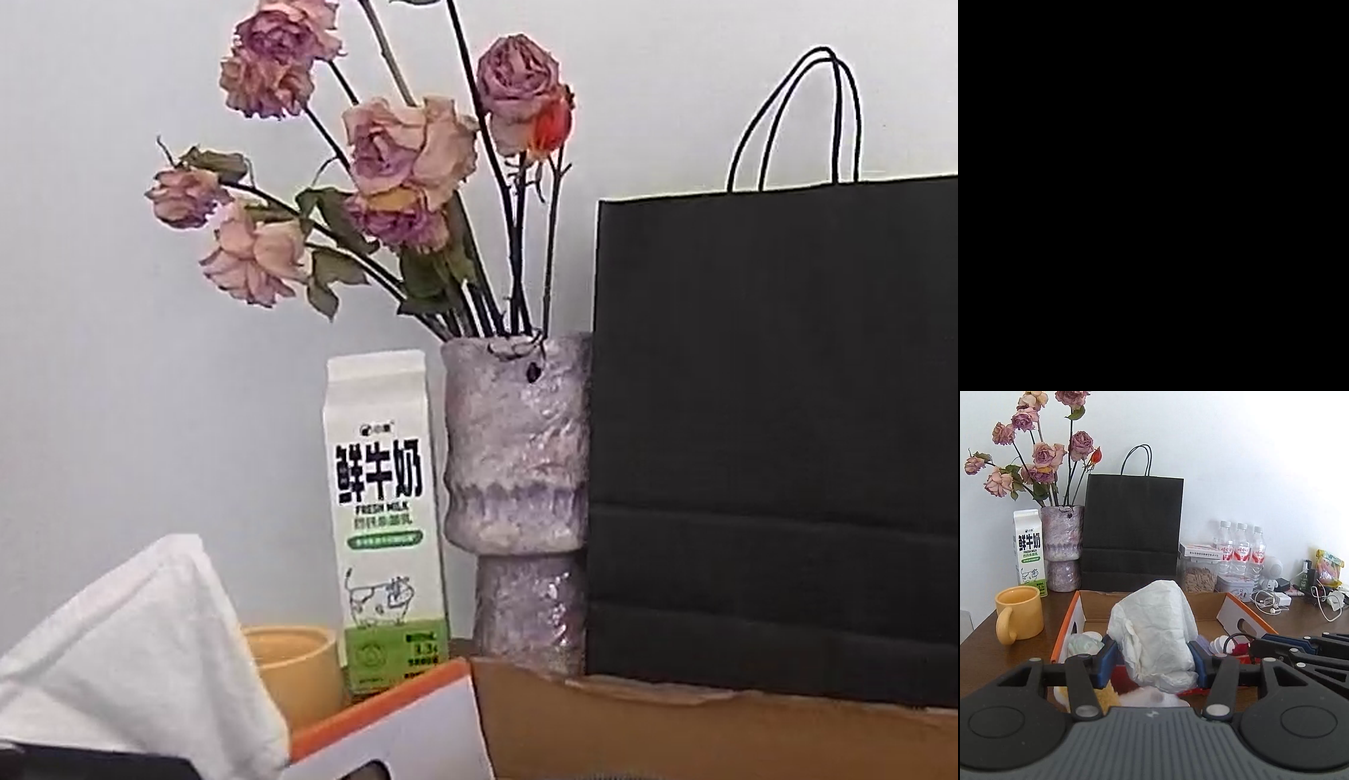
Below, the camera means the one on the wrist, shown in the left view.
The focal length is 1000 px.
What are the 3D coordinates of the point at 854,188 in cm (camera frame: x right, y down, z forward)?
(20.9, -12.4, 54.3)

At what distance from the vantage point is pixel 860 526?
1.746 feet

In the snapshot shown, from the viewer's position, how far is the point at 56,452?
1.256 meters

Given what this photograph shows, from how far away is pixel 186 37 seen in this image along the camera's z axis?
1080 millimetres

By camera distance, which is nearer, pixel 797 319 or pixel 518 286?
pixel 797 319

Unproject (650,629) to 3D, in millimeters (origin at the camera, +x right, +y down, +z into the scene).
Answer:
(110, 152, 617)

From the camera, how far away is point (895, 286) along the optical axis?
522 mm

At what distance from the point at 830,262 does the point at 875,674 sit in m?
0.240

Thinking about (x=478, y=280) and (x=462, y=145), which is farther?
(x=478, y=280)

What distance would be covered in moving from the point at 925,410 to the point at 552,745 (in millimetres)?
269

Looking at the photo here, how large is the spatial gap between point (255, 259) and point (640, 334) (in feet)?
0.848

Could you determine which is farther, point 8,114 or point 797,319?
point 8,114

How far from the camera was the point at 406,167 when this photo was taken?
1.989ft

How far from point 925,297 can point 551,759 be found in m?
0.319

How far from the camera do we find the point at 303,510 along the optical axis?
0.961 meters

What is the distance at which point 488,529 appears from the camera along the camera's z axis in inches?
26.59

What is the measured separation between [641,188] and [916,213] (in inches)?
10.20

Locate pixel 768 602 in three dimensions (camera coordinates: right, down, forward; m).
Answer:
(0.172, 0.123, 0.567)

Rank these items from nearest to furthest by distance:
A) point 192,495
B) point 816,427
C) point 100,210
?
point 816,427, point 192,495, point 100,210

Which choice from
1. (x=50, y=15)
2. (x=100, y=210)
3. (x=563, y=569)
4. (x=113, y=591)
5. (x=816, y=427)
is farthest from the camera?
(x=50, y=15)

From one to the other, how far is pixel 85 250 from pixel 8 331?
0.234 metres

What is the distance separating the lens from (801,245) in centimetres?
56.5

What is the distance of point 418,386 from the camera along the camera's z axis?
0.691 metres
